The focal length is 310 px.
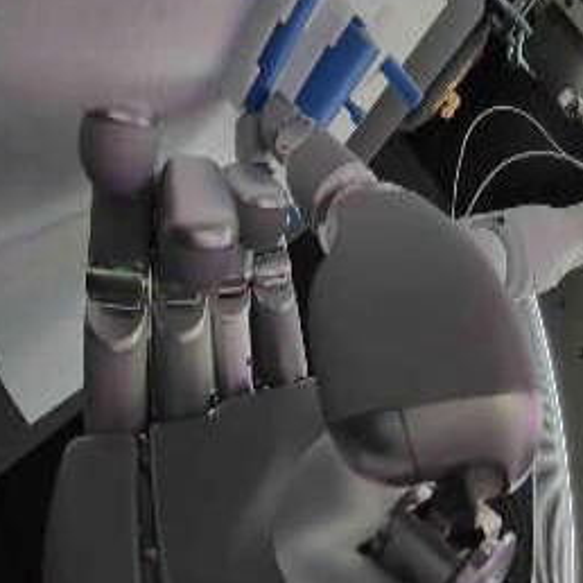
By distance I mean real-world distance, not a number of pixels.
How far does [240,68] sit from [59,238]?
0.339 feet

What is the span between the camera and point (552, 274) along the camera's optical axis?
343 millimetres

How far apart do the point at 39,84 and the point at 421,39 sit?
0.39m

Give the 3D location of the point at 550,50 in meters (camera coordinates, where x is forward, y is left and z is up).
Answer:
(0.754, -1.038, 0.701)

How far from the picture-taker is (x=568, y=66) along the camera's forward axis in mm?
728

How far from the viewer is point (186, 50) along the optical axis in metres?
0.09

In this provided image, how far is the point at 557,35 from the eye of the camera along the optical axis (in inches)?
27.87

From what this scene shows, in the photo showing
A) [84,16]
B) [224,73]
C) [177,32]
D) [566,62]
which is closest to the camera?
[84,16]

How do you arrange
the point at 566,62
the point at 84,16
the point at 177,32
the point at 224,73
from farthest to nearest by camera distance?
1. the point at 566,62
2. the point at 224,73
3. the point at 177,32
4. the point at 84,16

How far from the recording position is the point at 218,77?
0.11 metres

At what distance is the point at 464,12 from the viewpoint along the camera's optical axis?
345 millimetres

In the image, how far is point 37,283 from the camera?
0.384ft

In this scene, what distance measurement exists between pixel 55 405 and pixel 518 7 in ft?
4.89

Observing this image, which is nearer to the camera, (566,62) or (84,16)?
(84,16)

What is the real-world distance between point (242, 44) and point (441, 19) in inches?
13.50

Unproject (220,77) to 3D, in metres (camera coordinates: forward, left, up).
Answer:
(0.115, 0.032, 0.073)

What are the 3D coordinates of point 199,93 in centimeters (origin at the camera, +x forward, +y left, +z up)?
(11.4, 4.0, 6.6)

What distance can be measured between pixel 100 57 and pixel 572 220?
1.776ft

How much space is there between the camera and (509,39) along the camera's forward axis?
92.3 cm

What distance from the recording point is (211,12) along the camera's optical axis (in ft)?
0.28

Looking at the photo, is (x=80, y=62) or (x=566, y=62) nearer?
(x=80, y=62)

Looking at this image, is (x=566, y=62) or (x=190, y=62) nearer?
(x=190, y=62)

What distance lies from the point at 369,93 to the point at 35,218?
0.29 meters
